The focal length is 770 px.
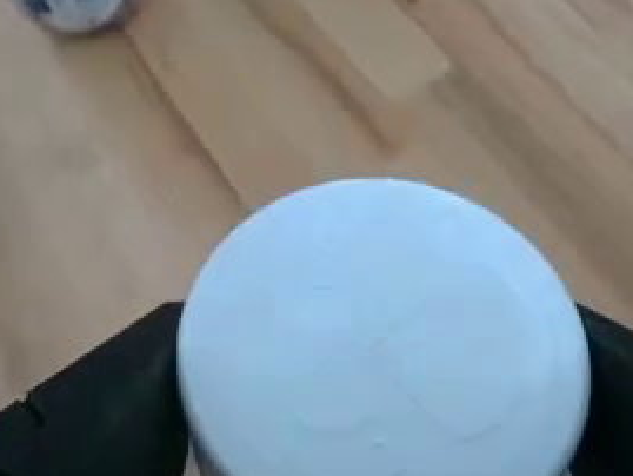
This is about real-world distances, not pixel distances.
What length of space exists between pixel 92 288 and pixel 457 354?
317mm

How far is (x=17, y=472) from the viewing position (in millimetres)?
61

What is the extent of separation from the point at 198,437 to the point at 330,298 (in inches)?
0.88

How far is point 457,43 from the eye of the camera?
0.41 meters

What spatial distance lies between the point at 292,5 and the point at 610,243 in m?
0.23

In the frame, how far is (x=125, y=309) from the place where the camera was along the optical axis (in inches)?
14.59

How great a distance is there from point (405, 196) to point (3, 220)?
0.35m

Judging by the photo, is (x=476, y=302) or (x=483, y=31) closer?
(x=476, y=302)

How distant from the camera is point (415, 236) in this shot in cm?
9.9

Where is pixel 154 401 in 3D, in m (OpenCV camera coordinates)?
(-0.017, 0.017, 0.082)

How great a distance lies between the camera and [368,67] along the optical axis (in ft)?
1.36

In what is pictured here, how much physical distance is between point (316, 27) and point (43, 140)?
169mm

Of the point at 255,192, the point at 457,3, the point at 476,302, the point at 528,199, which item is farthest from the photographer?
the point at 457,3

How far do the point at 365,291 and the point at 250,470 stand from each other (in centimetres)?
2.5

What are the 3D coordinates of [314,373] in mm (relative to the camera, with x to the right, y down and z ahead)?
(0, 15, 89)

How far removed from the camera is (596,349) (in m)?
0.09

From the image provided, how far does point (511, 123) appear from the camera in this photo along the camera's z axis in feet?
1.25

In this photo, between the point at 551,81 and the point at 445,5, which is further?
the point at 445,5

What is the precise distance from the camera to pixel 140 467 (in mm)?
79

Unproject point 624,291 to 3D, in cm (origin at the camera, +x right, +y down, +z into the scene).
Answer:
(13.3, 2.3, 33.3)

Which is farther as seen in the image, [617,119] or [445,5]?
[445,5]

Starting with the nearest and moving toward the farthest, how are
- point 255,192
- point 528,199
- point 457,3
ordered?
point 528,199 < point 255,192 < point 457,3

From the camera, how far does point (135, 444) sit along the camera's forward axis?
7.7 cm
